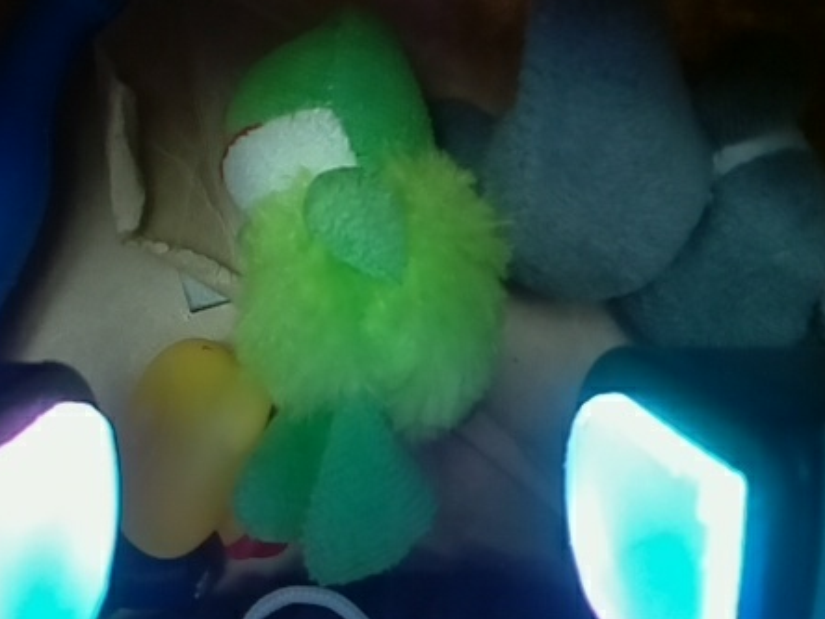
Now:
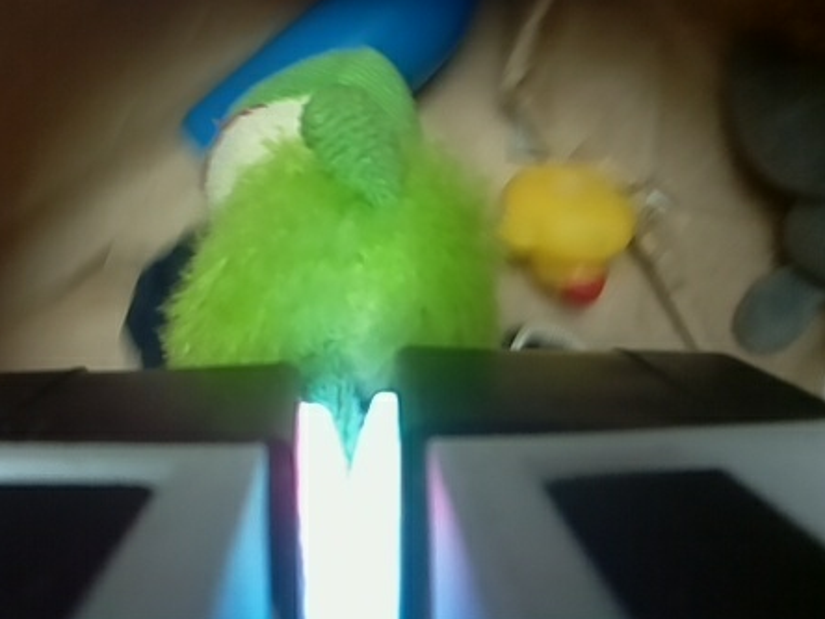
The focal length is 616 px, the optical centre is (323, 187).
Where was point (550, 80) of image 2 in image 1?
[197, 201]
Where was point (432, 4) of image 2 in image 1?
out of view
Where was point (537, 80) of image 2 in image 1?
[181, 207]
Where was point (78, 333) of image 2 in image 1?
out of view
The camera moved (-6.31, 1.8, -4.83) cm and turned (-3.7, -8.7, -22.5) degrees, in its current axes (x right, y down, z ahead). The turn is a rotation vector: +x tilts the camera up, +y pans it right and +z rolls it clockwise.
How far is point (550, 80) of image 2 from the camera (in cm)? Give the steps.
Match in image 1: (197, 201)
Lens distortion: small
Corrected for the turn = (197, 201) rotated by (3.7, 8.7, 22.5) degrees = (302, 132)
Disparity in x = 302 - 550 = -248 px
Pixels from centre = 302 - 323 = -21 px
Depth = (focal length × move right - pixels from centre × move ahead) / disparity = (616 × (-6.31) - (-21) × (-4.83)) / (-248) = (-3886.96 - 101.43) / (-248) = -3988.39 / (-248) = 16.1 cm
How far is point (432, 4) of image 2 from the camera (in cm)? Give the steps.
Match in image 1: out of view, so can't triangulate
Estimated depth ≈ 14.9 cm
